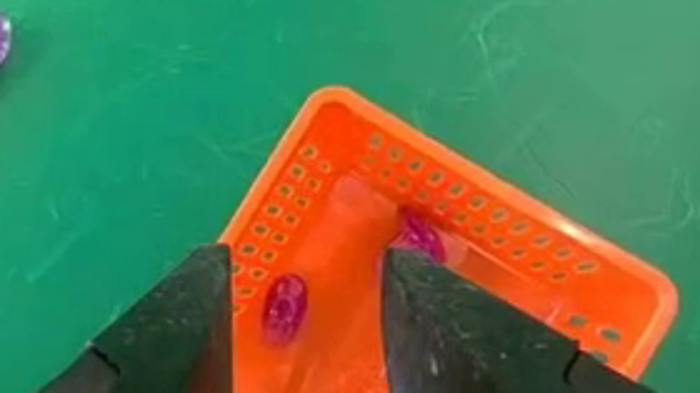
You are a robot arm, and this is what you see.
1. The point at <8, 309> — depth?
approx. 11.4 inches
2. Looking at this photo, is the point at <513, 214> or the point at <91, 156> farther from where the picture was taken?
the point at <91, 156>
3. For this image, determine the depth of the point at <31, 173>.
approx. 11.5 inches
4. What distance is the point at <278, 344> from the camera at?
approx. 11.1 inches
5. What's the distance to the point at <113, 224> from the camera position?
approx. 11.4 inches
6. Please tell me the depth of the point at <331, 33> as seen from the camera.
approx. 11.5 inches
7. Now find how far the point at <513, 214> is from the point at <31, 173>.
approx. 6.9 inches
